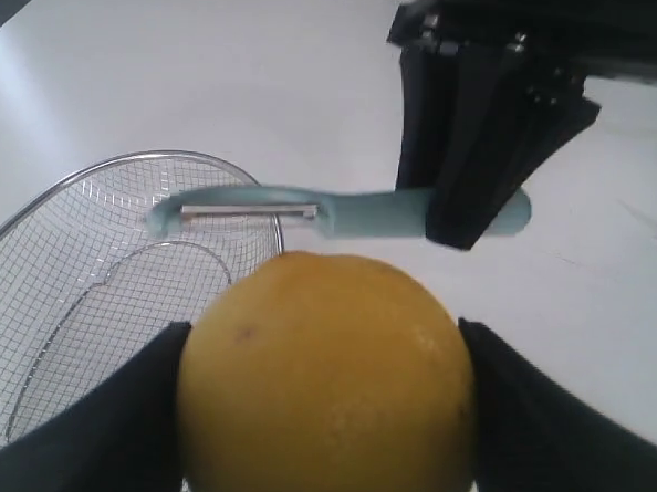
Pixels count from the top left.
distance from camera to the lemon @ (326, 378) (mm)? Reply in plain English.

84 millimetres, roughly.

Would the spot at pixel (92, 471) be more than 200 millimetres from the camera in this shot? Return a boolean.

false

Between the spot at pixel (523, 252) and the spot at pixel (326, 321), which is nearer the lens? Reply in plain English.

Closer: the spot at pixel (326, 321)

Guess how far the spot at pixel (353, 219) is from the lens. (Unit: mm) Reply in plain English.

The depth is 172 millimetres.

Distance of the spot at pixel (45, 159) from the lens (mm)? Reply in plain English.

536 millimetres.

